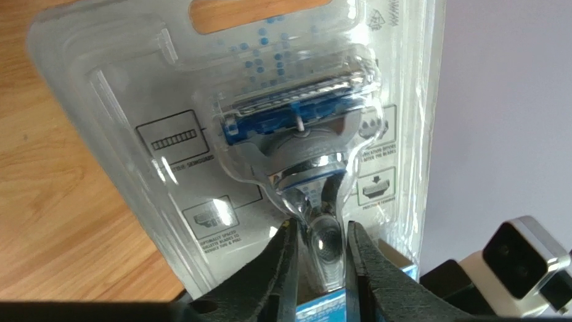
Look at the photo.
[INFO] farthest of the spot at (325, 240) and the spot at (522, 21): The spot at (522, 21).
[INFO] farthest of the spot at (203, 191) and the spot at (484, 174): The spot at (484, 174).
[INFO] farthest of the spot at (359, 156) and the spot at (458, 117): The spot at (458, 117).
